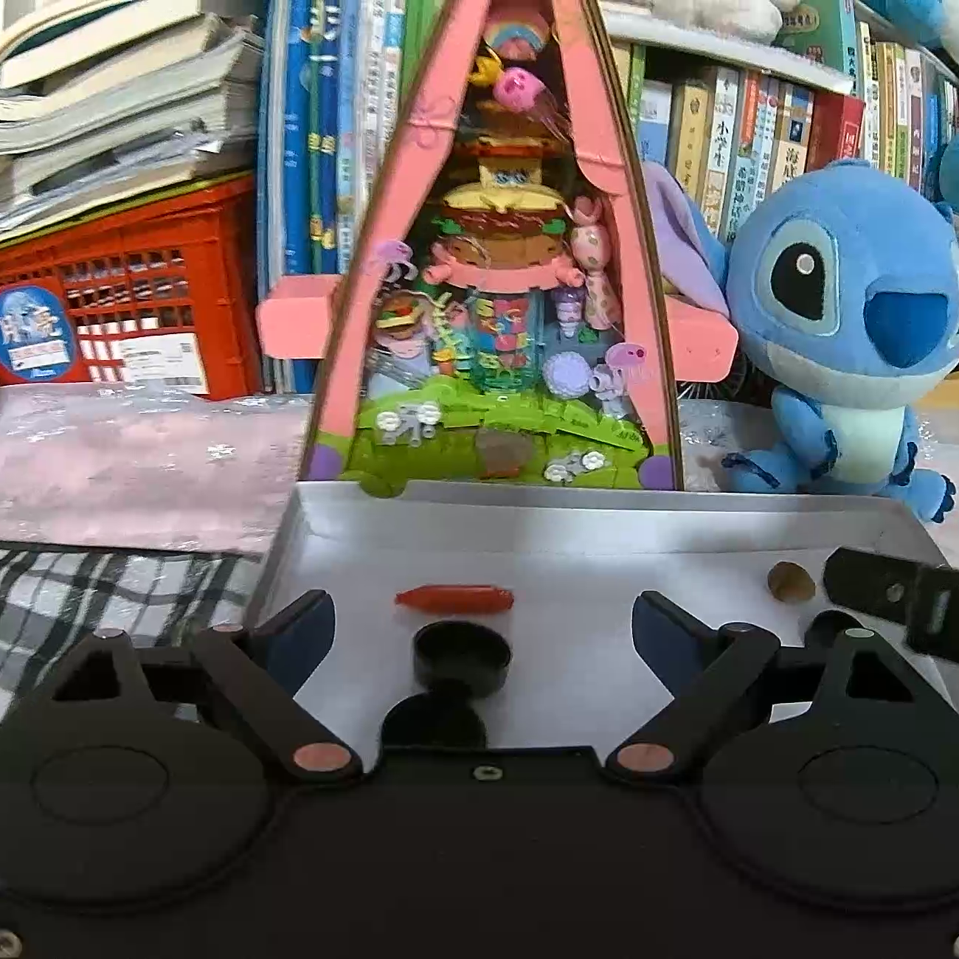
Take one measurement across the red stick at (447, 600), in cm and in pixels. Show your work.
Real size ≈ 4.5 cm
Edge pixels: (395, 600), (513, 600)
Size in pixels = 513 - 395 = 118 px
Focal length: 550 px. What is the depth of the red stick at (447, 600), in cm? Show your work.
Depth = focal length * real size / size in pixels = 550 * 4.5 / 118 = 21.0 cm
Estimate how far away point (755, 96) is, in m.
0.25
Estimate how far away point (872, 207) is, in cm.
18.2
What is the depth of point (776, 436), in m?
0.30
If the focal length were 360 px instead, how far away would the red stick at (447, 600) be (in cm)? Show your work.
Depth = focal length * real size / size in pixels = 360 * 4.5 / 118 = 13.7 cm
